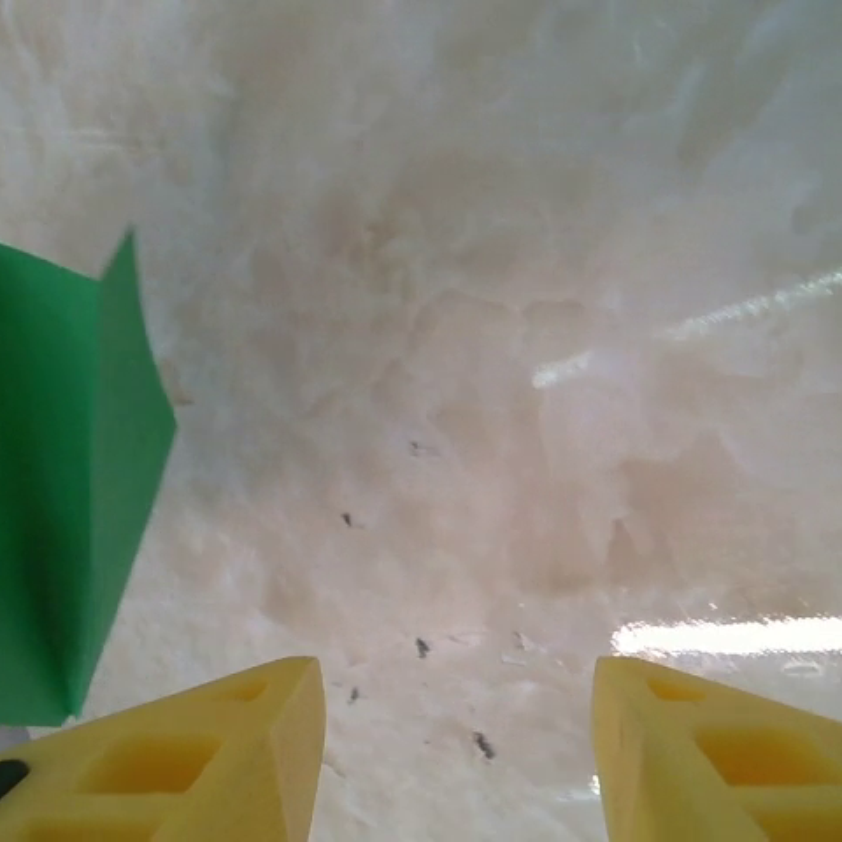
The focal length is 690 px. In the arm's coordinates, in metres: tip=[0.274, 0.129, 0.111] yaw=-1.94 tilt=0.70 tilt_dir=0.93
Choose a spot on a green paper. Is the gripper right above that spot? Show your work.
Green paper: pixel (35, 416)
Going straight down, the gripper lands at: (716, 484)
Error right in the picture ~ -0.172 m
Error up in the picture ~ 0.006 m
Picture right, in the arm's axes = (cos(yaw), sin(yaw)) = (cos(-1.94), sin(-1.94)) = (-0.361, -0.933)
Picture up, in the arm's axes = (-sin(yaw), cos(yaw)) = (0.933, -0.361)
Move = error right * picture right + error up * picture up = -0.172 * (-0.361, -0.933) + 0.006 * (0.933, -0.361) = (0.068, 0.158) m
Target = tip + move = (0.274, 0.129) + (0.068, 0.158) = (0.342, 0.287) m
Distance to move = sqrt(0.068**2 + 0.158**2) = 0.172 m
Lined up (within 0.02 m)? 0.172 >= 0.02, so no
